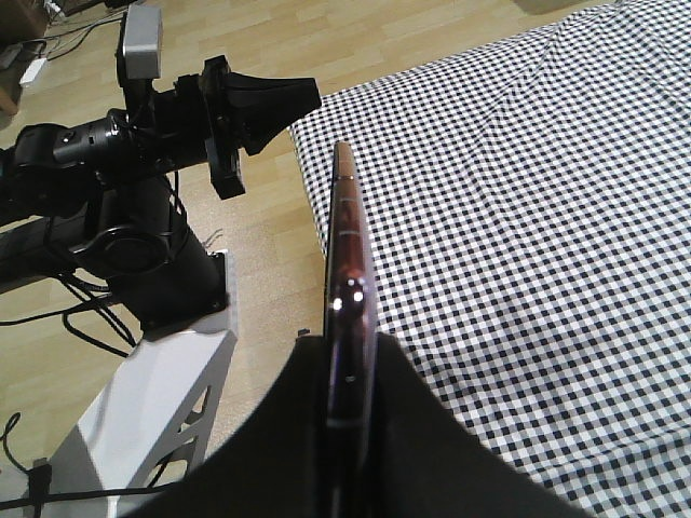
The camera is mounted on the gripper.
What's the camera-distance offset of the spot at pixel (654, 57) beyond the spot at pixel (400, 300)?
(A) 46.7 centimeters
(B) 26.8 centimeters
B
Let me know the depth of the spot at pixel (325, 455).
(A) 2.8 centimeters
(B) 5.0 centimeters
(C) 1.5 centimeters
(D) 9.0 centimeters
D
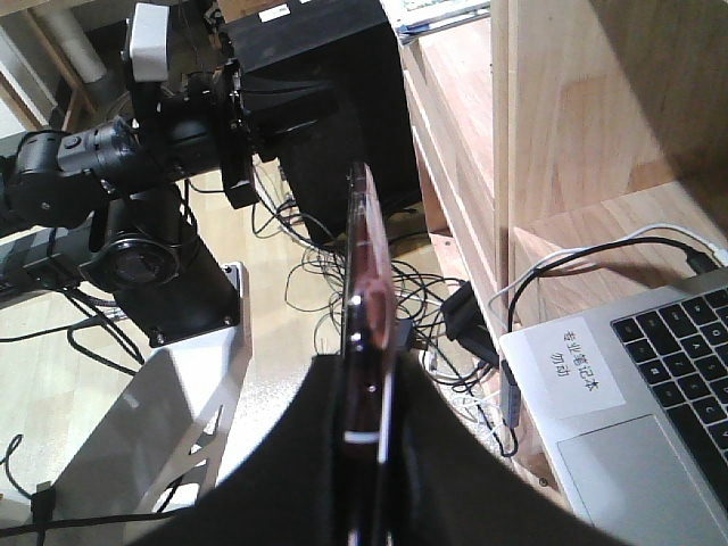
What's the camera-distance offset of the spot at pixel (420, 207) beyond the spot at pixel (700, 307)?
(A) 56.7 centimeters
(B) 119.6 centimeters
B
Let me know the depth of the spot at pixel (519, 292).
(A) 116.3 centimeters
(B) 78.5 centimeters
(C) 53.0 centimeters
(D) 35.8 centimeters
C
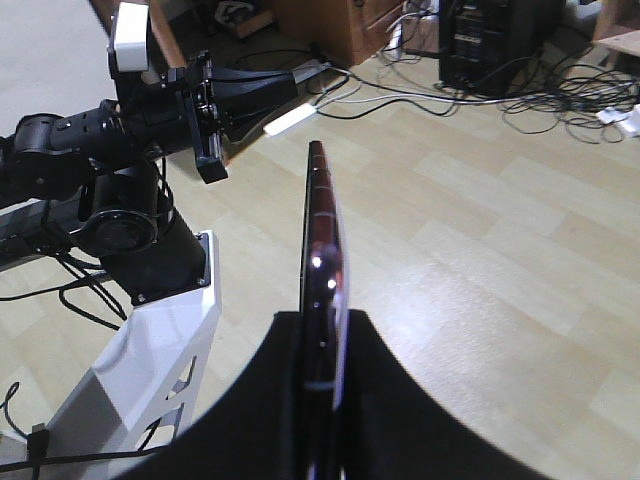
What's the camera-distance offset of the spot at pixel (347, 169) beyond the spot at pixel (425, 265)?
(A) 31.3 centimeters
(B) 130.9 centimeters
(C) 81.2 centimeters
(D) 50.4 centimeters
A
Let me know the depth of the spot at pixel (394, 337).
(A) 92.8 centimeters
(B) 66.2 centimeters
(C) 130.2 centimeters
C
